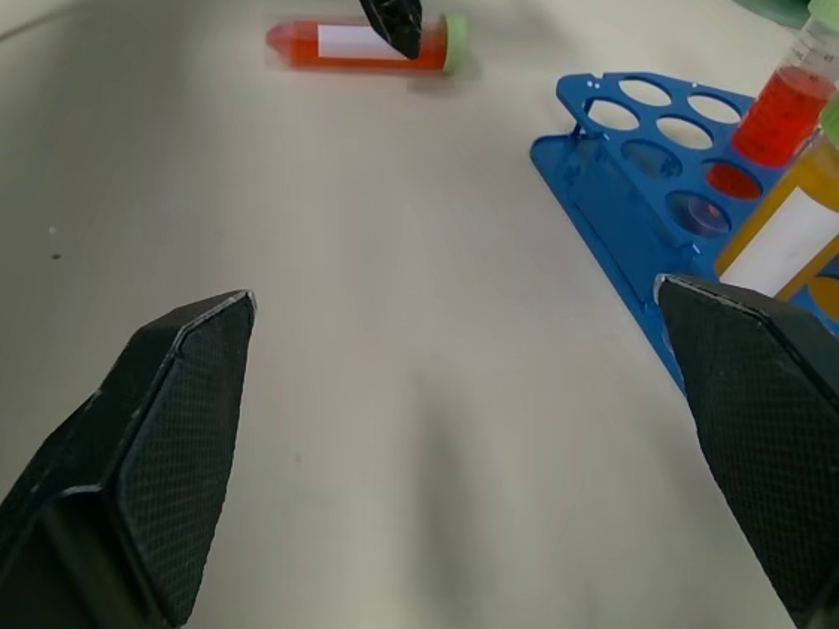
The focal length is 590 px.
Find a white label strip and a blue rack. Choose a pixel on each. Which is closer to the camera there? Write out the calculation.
White label strip: at (802, 227), depth ≈ 18.2 cm
Blue rack: at (634, 190), depth ≈ 24.2 cm
Compare the depths: 18.2 < 24.2
Closer to the camera: white label strip
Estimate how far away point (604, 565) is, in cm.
17.8
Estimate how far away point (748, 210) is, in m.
0.242
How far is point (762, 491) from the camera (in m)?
0.073
